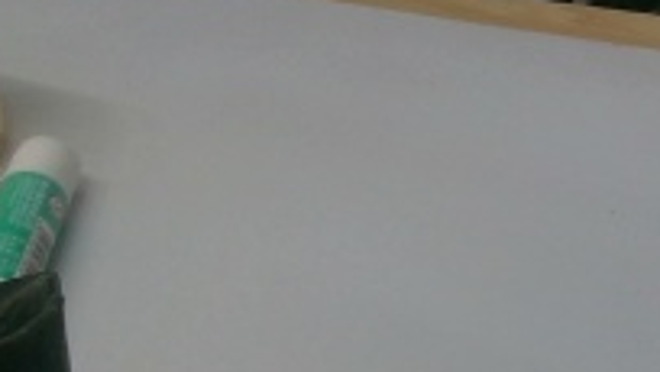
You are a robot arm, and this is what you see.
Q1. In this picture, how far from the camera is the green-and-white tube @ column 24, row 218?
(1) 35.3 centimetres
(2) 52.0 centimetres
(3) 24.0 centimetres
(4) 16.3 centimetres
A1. 3

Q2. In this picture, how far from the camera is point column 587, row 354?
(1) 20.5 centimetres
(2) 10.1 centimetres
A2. 1

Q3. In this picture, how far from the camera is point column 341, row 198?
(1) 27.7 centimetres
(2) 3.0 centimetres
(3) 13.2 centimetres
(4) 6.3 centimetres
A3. 1

